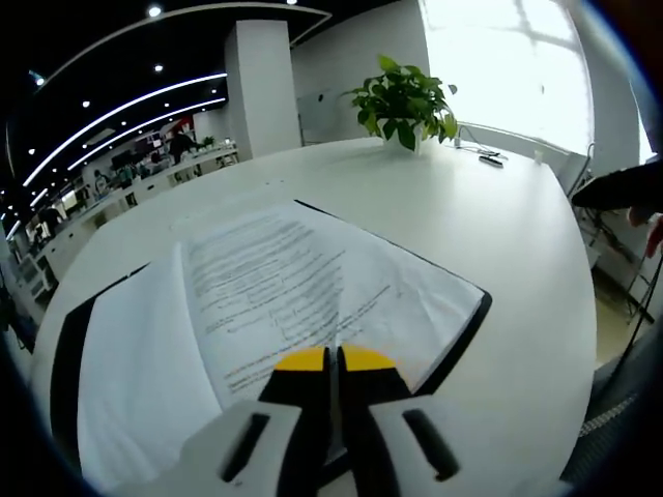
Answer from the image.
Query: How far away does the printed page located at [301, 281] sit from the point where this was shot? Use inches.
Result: approx. 6.7 inches
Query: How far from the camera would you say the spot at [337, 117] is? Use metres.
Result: approx. 2.761 metres
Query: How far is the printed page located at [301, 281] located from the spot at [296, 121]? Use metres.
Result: approx. 3.039 metres
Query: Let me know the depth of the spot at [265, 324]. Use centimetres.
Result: approx. 13.6 centimetres
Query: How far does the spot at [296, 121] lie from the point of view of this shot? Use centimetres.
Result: approx. 260.0 centimetres
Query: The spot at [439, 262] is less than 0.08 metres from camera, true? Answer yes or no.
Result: no
